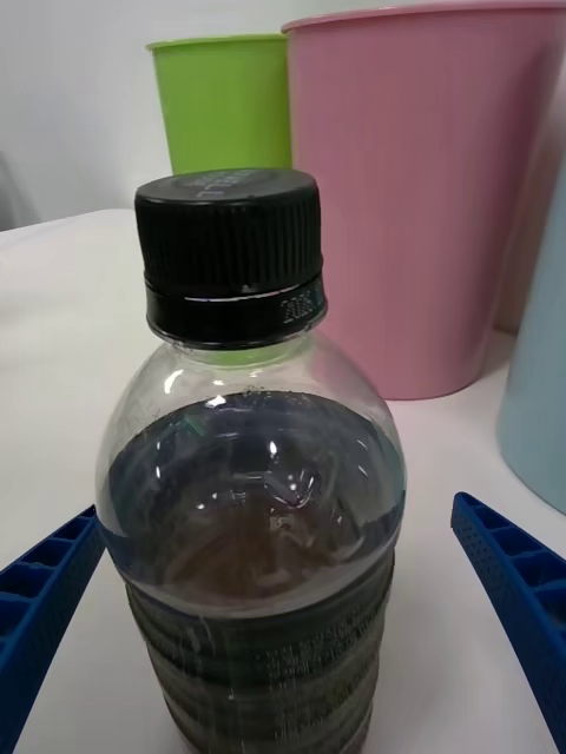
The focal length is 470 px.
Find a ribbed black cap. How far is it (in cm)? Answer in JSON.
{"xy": [250, 257], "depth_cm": 6.8}
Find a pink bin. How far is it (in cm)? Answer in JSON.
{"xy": [419, 153], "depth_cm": 23.4}
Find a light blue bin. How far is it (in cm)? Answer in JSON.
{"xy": [531, 430], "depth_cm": 24.5}
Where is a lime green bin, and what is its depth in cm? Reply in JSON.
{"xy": [223, 100], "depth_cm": 32.8}
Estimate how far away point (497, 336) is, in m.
0.401
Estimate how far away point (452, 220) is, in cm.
25.4
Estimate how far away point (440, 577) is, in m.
0.212
